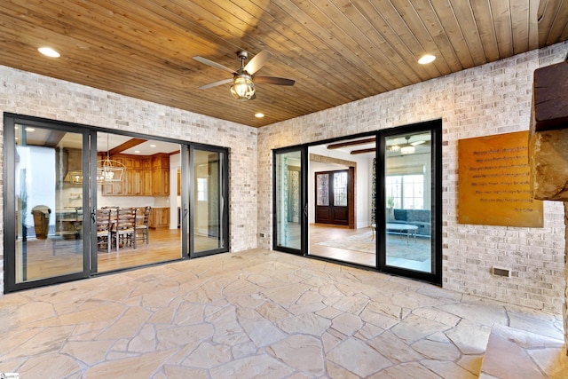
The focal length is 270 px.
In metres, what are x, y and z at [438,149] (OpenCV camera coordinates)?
(2.17, -0.56, 3.76)

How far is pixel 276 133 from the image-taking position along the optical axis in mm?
5906

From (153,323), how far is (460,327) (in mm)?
2963

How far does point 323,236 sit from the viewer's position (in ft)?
26.1

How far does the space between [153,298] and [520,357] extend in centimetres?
347

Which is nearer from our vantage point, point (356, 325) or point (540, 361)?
point (540, 361)

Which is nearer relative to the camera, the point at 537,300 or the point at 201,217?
the point at 537,300

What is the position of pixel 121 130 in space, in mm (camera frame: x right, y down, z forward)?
(-2631, -961, 4332)

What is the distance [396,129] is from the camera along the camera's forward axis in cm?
415

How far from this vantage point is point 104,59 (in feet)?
10.3

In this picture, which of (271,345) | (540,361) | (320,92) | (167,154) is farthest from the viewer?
(167,154)

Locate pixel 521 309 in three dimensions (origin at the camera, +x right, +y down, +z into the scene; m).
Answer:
(2.61, 1.32, 2.95)

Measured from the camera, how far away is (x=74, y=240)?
399 centimetres

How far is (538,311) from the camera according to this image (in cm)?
289

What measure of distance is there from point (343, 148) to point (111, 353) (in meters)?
8.36

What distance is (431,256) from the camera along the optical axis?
3.84 meters

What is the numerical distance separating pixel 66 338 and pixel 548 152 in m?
3.65

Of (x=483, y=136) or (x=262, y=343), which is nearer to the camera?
(x=262, y=343)

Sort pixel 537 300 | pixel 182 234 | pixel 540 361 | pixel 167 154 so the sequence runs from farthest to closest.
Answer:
pixel 167 154 > pixel 182 234 > pixel 537 300 > pixel 540 361

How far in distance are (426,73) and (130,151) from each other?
898cm

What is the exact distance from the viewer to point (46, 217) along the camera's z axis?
12.6ft

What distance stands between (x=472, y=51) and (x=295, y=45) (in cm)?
200

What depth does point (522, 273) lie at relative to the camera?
3.04 meters
